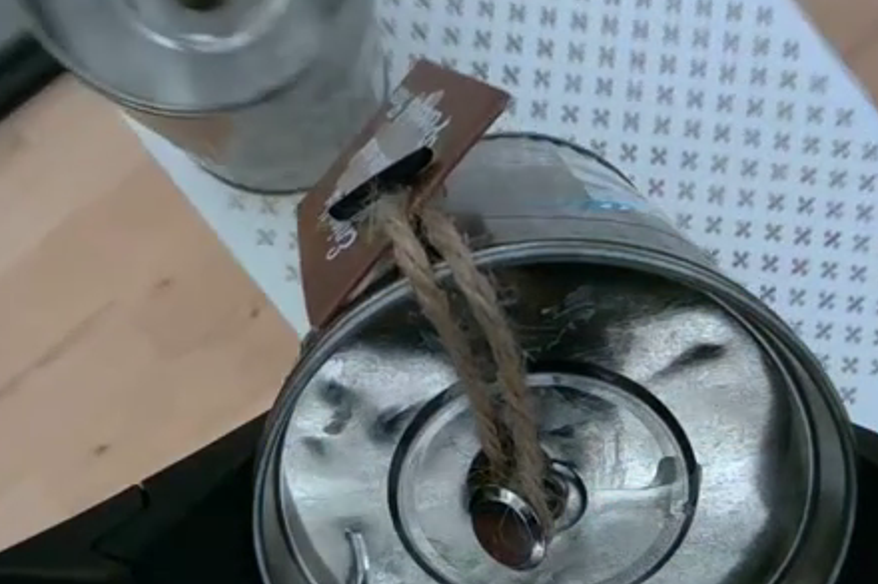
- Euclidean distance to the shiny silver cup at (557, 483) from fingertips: 4 centimetres
